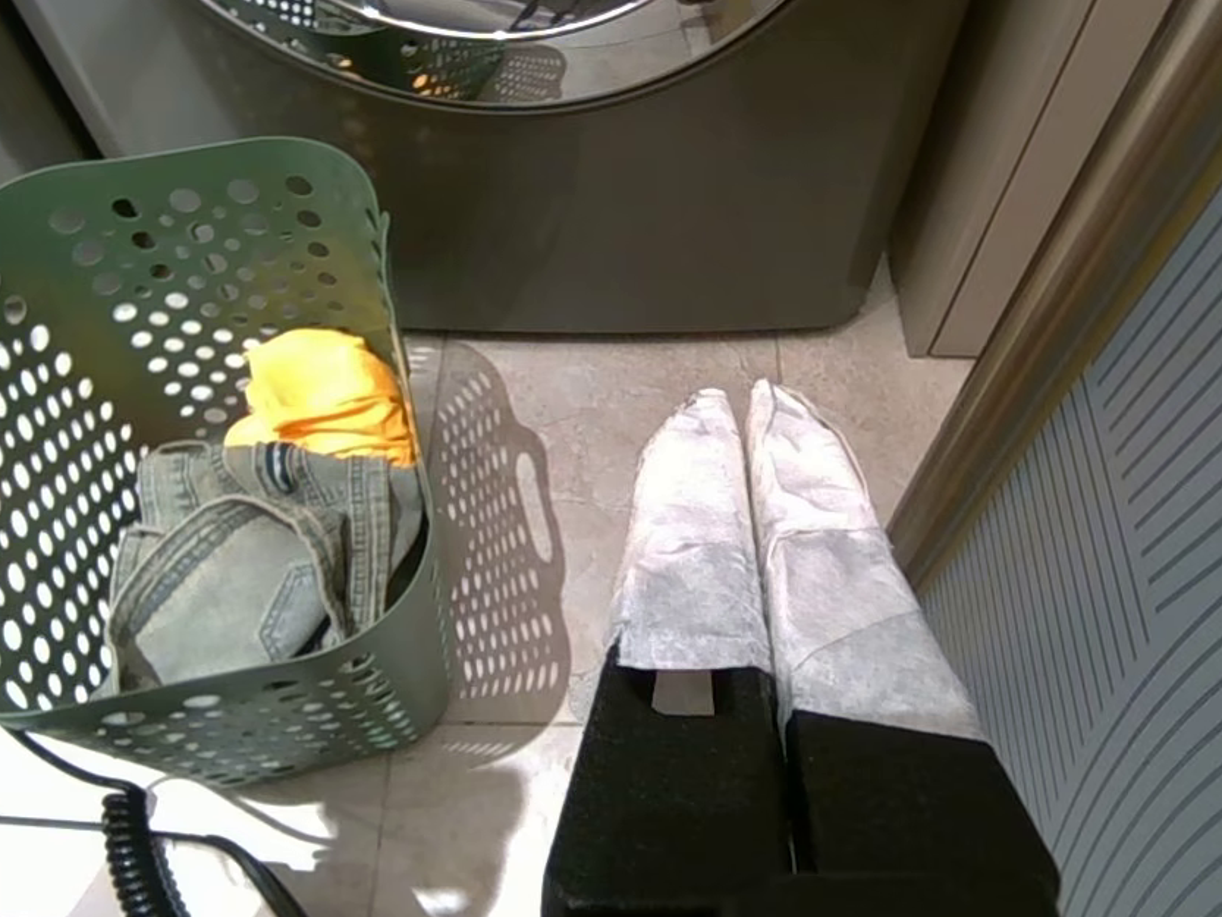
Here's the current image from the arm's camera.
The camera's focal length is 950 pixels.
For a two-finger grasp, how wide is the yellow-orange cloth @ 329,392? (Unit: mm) about 129 mm
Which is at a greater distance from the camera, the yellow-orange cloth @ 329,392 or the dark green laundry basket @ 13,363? the yellow-orange cloth
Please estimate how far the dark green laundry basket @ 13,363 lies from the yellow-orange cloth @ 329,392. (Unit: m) about 0.21 m
